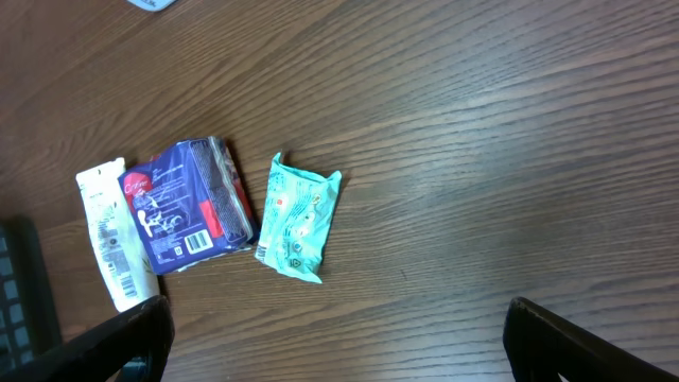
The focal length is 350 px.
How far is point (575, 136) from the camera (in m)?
0.256
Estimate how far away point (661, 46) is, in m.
0.232
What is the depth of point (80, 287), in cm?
53.4
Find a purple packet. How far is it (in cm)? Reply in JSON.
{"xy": [183, 189], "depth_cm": 34.1}
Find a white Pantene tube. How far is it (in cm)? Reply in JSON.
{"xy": [131, 280], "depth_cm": 41.8}
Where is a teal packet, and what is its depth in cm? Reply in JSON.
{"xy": [302, 192], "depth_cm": 32.5}
